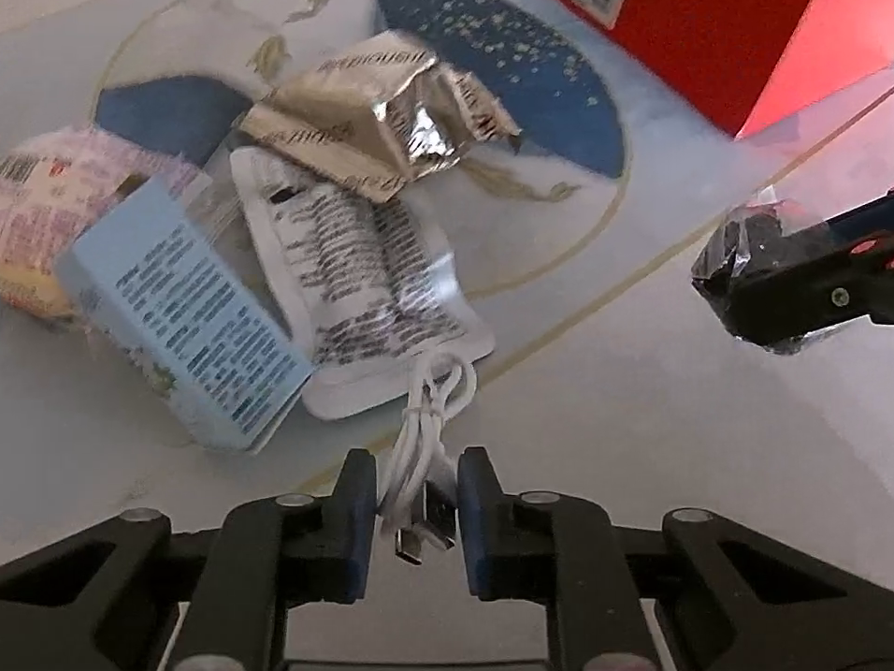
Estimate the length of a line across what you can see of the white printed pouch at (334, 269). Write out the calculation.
Actual span ≈ 6.0 cm
Edges: (270, 290), (443, 235)
Span in the image = √((443 - 270)² + (290 - 235)²) = 182 px
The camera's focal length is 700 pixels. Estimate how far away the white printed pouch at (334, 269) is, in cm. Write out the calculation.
Distance from the camera = focal length · actual span / span in the image = 700 · 6.0 / 182 = 23.1 cm
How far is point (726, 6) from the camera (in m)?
0.295
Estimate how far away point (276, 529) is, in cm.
8.9
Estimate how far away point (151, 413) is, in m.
0.198
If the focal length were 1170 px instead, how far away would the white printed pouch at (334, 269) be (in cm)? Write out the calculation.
Distance from the camera = focal length · actual span / span in the image = 1170 · 6.0 / 182 = 38.6 cm
